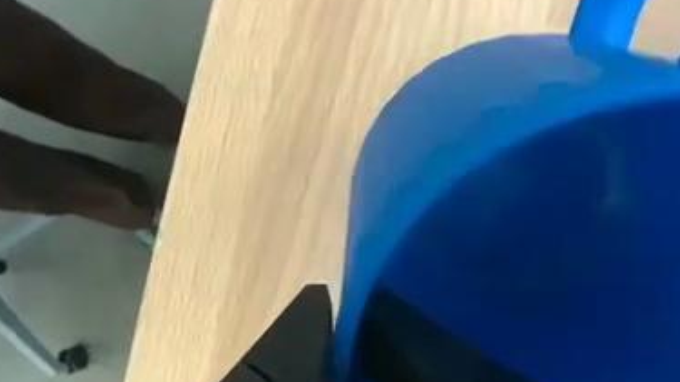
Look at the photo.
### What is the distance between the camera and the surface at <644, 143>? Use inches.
5 in

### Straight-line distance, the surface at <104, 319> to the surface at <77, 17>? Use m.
0.74 m

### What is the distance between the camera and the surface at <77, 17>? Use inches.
56 in

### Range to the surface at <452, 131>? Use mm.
81 mm

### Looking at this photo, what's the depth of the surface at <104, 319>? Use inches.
50 in

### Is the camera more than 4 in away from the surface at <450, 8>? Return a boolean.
True

